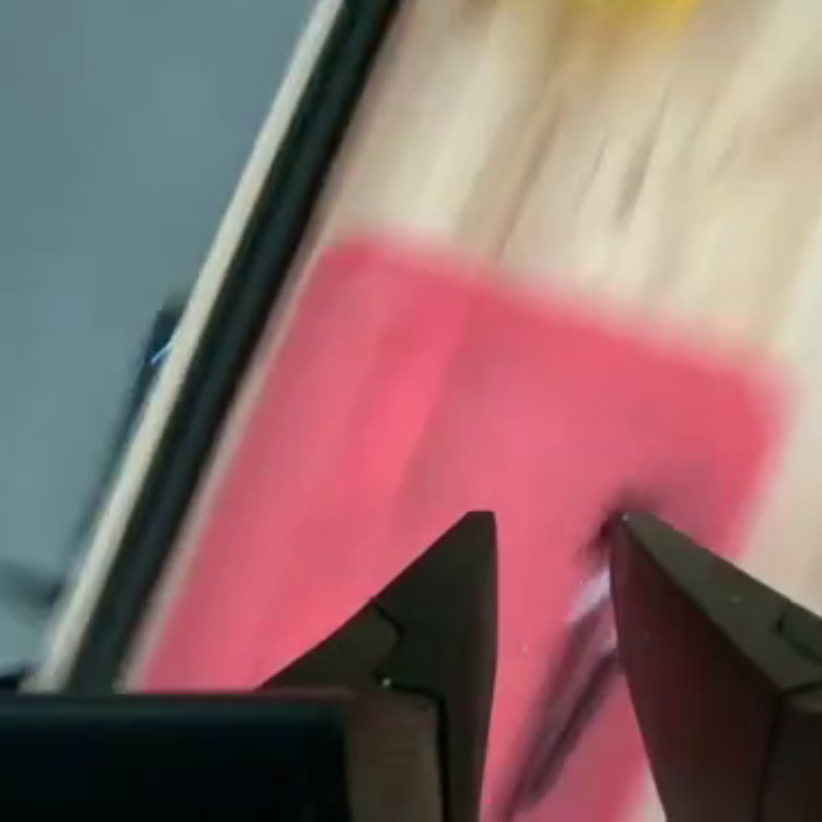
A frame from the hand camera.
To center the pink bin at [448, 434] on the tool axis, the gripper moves 3.3 cm to the left and 6.9 cm down.
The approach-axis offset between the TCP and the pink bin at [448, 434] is 22.4 cm.
